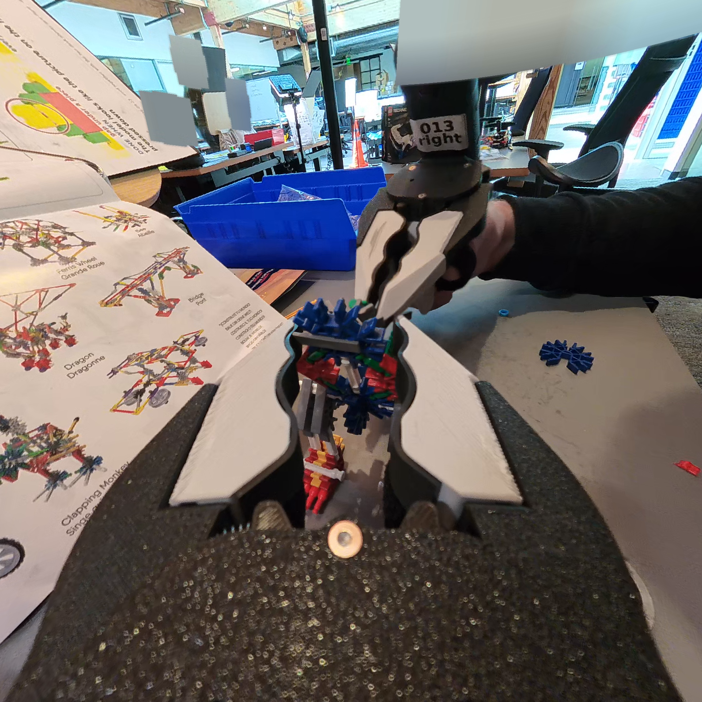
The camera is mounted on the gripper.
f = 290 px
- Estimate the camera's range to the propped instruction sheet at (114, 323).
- Roughly 135 mm from the viewpoint.
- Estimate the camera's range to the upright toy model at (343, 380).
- Roughly 140 mm from the viewpoint.
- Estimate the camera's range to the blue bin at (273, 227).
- Roughly 423 mm from the viewpoint.
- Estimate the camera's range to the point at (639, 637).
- Roughly 44 mm from the viewpoint.
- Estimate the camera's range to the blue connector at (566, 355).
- Roughly 253 mm from the viewpoint.
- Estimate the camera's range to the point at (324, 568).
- Roughly 48 mm from the viewpoint.
